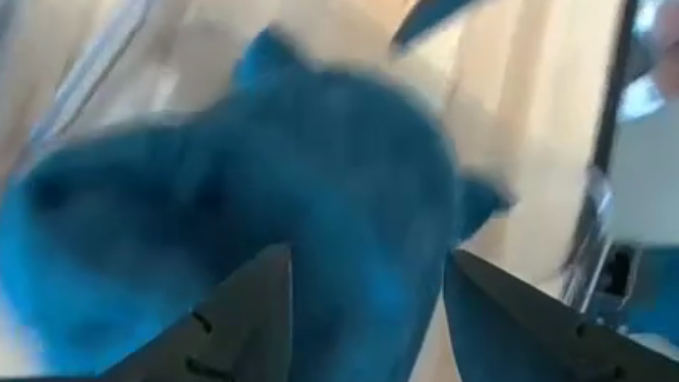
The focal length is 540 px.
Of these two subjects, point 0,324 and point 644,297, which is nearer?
point 0,324

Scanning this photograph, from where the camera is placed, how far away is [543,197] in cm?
42.1

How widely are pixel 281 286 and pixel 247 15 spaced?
0.276 metres

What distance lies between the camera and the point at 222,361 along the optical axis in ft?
0.203

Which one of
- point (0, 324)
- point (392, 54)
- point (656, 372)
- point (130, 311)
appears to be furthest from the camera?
point (392, 54)

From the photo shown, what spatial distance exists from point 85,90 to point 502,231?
0.296m

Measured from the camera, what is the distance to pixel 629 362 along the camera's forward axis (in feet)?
0.212

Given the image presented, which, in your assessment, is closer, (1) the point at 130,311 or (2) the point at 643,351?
(2) the point at 643,351

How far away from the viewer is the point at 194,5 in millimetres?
316

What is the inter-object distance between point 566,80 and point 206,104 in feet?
0.954

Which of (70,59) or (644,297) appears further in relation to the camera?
(644,297)

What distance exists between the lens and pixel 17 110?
0.277 meters

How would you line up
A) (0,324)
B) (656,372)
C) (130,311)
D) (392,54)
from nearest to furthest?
(656,372), (130,311), (0,324), (392,54)

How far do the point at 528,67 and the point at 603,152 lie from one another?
0.330 feet

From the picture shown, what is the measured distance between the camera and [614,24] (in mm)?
465

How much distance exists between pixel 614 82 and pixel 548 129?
90 millimetres

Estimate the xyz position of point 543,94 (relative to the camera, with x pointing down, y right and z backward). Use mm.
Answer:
(-76, 160, -426)

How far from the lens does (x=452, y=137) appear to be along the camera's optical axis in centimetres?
39.0

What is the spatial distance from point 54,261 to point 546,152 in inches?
14.17

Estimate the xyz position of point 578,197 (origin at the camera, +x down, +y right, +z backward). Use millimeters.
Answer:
(5, 191, -437)

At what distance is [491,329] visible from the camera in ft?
0.274

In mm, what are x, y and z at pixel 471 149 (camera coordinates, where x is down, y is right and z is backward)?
(-31, 96, -396)

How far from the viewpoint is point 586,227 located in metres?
0.438
